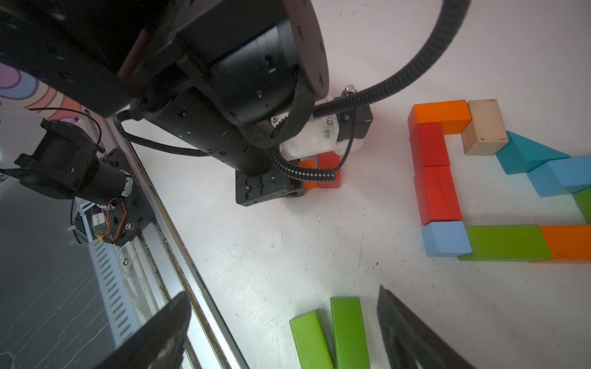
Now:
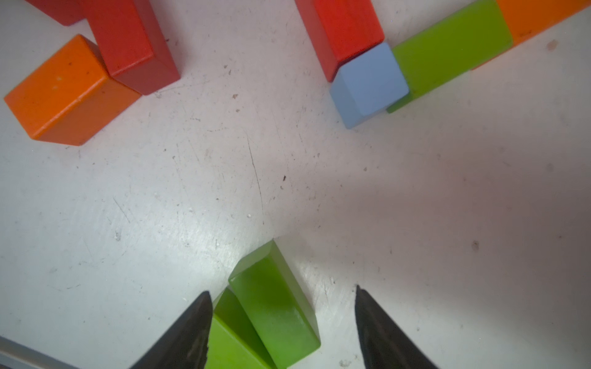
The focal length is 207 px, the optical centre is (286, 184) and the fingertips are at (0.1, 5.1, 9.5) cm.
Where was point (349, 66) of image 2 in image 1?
[437, 223]
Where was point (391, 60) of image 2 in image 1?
[463, 231]
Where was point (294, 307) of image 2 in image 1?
[360, 340]
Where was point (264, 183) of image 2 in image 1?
[364, 260]
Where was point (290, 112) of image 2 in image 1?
[393, 229]
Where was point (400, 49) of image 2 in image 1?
[470, 228]
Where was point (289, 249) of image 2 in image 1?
[366, 307]
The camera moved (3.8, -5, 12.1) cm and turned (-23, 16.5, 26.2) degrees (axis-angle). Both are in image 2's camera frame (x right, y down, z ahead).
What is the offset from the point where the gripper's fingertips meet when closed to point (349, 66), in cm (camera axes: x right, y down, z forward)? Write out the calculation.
Match in image 1: (437, 223)
Lens distortion: small, but non-square pixels can throw off triangulation
Depth: about 11.6 cm
Right of the camera: about 3.5 cm
Down from the camera: about -6.2 cm
Offset = (right, down, depth) - fingertips = (3.5, -6.2, 11.6) - (0.1, 5.1, 9.5) = (3.4, -11.3, 2.1) cm
Between the fingers? no
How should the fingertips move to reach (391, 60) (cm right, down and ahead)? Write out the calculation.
Match in image 1: (463, 231)
Lens distortion: small, but non-square pixels can throw off triangulation
Depth: about 11.4 cm
Right of the camera: about 5.8 cm
Down from the camera: about -6.4 cm
Offset = (right, down, depth) - fingertips = (5.8, -6.4, 11.4) - (0.1, 5.1, 9.5) = (5.7, -11.5, 1.9) cm
Between the fingers? no
